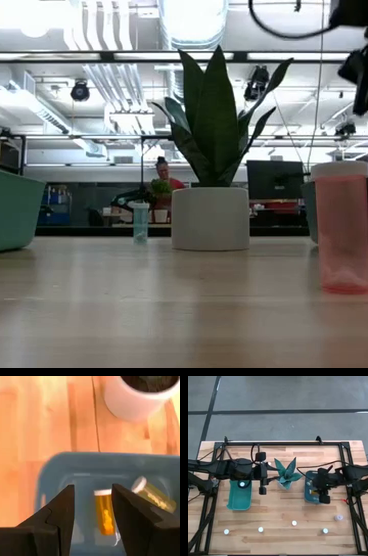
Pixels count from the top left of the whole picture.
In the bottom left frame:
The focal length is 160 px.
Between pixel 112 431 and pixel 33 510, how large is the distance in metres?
0.177

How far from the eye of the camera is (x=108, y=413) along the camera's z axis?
0.912 feet

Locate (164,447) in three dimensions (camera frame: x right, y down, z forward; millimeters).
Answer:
(121, -30, 274)

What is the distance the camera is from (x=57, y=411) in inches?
10.76

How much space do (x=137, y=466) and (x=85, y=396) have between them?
0.151m

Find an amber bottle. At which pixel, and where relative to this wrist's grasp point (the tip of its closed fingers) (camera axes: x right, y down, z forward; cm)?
(104, 511), offset (1.6, 4.7, 12.8)

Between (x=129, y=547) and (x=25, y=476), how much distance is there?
0.212 metres

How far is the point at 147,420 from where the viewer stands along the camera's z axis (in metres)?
0.280

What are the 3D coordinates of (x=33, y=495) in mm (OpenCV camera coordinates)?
(-88, 45, 249)

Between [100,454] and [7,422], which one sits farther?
[7,422]

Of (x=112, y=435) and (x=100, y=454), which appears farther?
(x=112, y=435)

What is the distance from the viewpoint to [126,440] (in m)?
0.272

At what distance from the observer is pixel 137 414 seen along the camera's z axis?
24.8 cm

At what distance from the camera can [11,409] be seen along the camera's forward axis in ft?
0.884

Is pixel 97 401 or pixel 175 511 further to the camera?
pixel 97 401

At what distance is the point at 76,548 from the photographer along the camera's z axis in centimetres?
23.4

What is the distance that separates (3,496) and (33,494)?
0.151 ft

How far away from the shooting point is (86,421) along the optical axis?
0.273 metres
